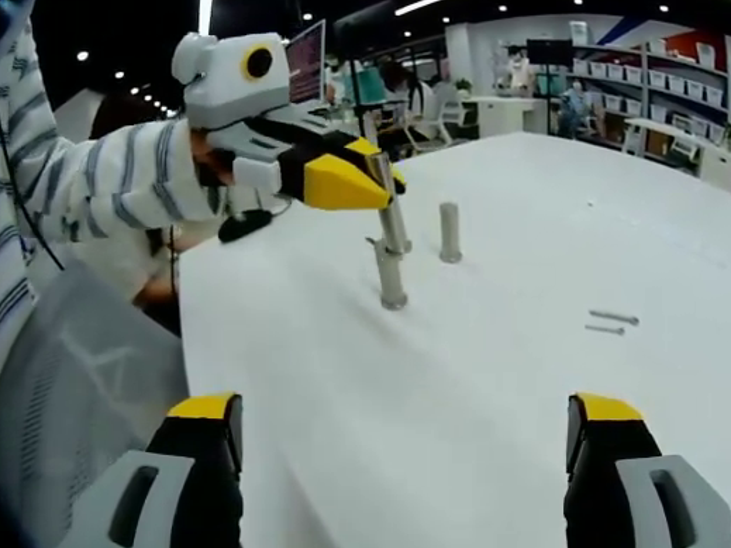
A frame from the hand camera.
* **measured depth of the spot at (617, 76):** 241 cm
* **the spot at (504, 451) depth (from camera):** 15 cm
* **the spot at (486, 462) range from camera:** 14 cm
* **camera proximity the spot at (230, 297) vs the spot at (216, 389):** the spot at (216, 389)
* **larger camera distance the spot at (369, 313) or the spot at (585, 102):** the spot at (585, 102)
